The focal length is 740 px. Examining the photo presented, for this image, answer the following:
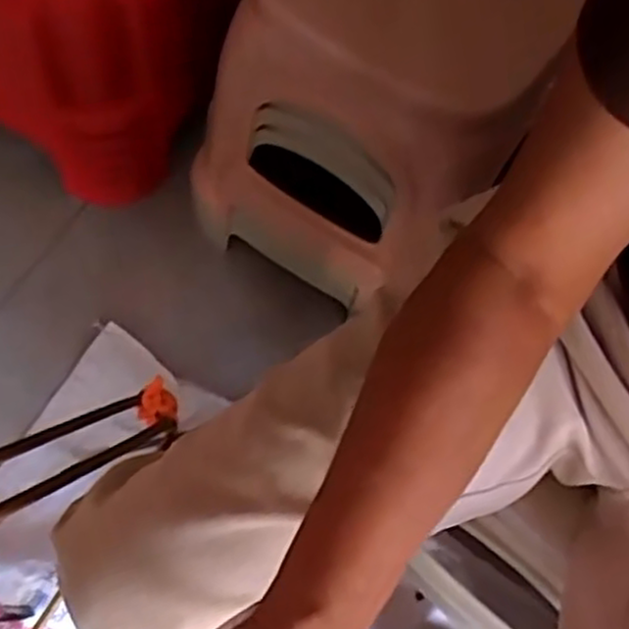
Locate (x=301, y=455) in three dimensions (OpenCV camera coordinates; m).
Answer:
(-0.007, 0.071, 0.374)

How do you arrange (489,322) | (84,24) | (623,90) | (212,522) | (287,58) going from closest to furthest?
(623,90) < (489,322) < (212,522) < (287,58) < (84,24)

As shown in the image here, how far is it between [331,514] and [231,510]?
102 mm

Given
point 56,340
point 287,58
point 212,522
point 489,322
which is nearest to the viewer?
point 489,322

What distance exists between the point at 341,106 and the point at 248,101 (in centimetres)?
11.9

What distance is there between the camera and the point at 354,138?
25.22 inches

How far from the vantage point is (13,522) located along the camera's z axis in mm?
729

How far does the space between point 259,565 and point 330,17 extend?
0.447m

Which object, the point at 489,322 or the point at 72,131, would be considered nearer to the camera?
the point at 489,322

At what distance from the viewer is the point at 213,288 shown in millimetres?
944

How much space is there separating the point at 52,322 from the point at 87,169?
195 mm

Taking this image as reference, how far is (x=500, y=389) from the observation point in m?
0.327

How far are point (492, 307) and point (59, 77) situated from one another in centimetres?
58.7

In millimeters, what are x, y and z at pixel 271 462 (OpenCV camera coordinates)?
(-21, 74, 370)

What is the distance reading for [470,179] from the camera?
63.3 cm

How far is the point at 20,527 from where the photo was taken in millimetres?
744

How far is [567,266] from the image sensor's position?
1.069 feet

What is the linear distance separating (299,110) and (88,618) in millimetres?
463

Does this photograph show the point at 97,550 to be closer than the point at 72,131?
Yes

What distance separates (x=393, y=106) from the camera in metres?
0.598

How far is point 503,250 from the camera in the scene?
1.059 feet

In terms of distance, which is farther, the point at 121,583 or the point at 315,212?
the point at 315,212

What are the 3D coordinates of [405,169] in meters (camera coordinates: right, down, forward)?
(0.078, -0.125, 0.638)
